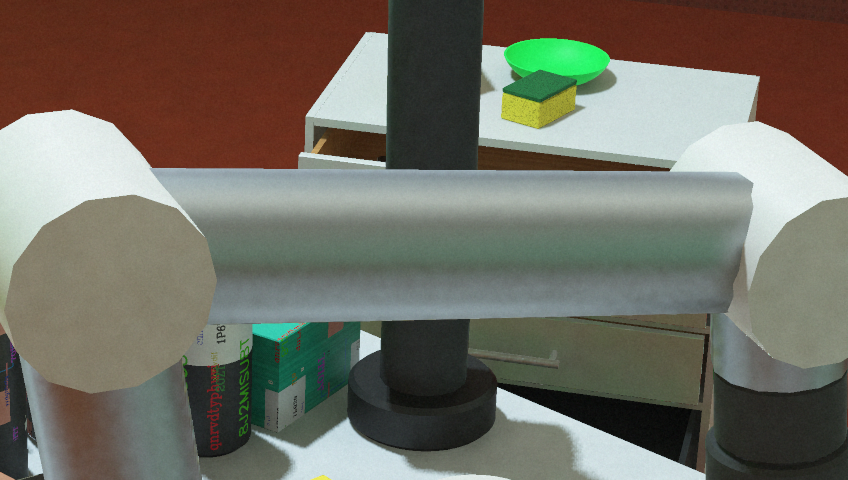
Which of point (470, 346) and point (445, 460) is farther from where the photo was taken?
point (470, 346)

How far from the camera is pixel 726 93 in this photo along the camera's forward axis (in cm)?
317.3

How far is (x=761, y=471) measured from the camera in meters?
1.333

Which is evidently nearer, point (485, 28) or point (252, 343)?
point (252, 343)

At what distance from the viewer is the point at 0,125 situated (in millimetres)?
4392

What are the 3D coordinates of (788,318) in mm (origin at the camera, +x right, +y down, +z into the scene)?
(186, 40, 1274)

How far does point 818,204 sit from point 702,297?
75mm

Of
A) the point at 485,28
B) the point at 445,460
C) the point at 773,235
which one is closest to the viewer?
the point at 773,235

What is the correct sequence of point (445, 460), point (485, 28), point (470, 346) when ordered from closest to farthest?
point (445, 460) < point (470, 346) < point (485, 28)

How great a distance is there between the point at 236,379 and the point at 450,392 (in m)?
0.160

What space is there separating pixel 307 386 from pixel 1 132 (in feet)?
2.293

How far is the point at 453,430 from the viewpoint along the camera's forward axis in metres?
1.797

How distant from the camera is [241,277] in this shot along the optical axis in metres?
1.148

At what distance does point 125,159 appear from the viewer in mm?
1139

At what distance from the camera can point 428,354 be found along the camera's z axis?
5.880 ft

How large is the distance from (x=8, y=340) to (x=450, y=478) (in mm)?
315

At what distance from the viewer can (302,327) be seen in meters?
1.810

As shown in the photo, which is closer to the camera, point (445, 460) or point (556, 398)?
point (445, 460)

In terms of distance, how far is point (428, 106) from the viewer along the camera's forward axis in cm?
169.5

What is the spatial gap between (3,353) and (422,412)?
1.003 ft

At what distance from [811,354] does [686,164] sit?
0.123 m

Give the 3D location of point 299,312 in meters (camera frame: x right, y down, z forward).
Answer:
(-0.059, 0.034, 1.178)

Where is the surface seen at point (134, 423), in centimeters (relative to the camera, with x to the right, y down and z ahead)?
(-13.4, 8.5, 115.6)
